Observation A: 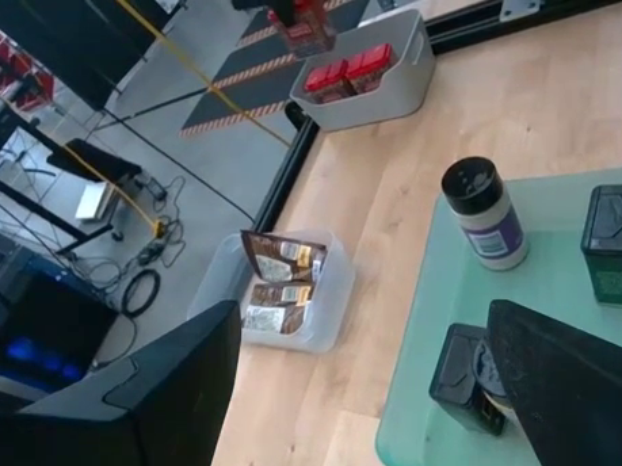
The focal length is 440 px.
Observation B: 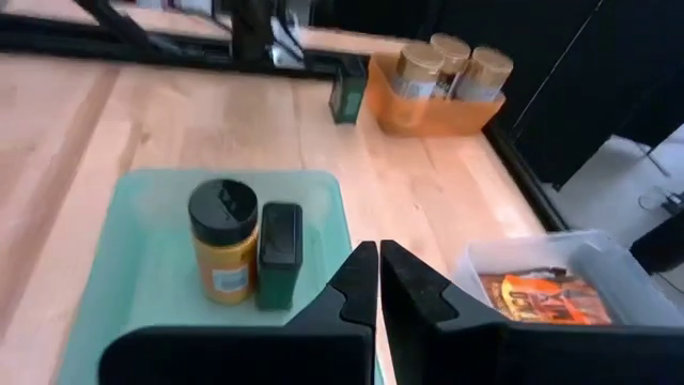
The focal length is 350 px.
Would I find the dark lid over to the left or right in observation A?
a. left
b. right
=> b.
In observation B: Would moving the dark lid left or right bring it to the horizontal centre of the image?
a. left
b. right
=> b.
